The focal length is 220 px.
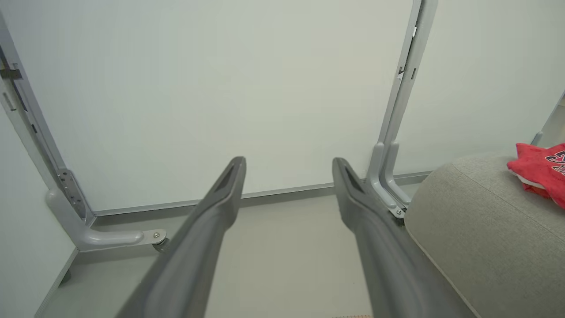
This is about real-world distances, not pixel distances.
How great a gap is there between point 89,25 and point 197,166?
40.1 centimetres

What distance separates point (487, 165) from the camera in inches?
18.00

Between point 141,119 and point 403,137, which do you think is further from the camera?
point 403,137

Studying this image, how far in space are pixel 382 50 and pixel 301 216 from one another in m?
0.578

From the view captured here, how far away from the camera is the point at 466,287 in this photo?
16.42 inches

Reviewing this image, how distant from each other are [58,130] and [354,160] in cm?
85.4

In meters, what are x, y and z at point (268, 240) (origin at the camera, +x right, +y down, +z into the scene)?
(-0.044, 0.269, 0.663)

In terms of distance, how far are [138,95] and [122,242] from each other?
37.5 cm

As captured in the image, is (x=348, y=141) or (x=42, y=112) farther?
(x=348, y=141)

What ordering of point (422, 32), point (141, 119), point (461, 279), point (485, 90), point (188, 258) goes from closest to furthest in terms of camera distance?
point (188, 258) < point (461, 279) < point (141, 119) < point (422, 32) < point (485, 90)

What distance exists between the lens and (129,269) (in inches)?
22.01

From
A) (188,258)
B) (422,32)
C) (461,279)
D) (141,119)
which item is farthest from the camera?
(422,32)

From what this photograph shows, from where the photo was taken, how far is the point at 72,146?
0.520 m

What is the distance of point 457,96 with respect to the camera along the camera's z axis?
760mm

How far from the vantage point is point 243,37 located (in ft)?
1.669

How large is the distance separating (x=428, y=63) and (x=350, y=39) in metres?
0.292

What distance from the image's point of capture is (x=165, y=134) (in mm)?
568

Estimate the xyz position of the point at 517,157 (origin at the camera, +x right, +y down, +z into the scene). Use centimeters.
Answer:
(54.1, 0.9, 47.1)

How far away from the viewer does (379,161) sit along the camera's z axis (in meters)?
0.796

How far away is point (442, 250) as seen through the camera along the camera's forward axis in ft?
1.542

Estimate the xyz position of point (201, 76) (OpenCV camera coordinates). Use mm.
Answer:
(-198, -187, 525)

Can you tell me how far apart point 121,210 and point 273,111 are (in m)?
0.547

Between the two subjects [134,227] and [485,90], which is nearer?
[134,227]
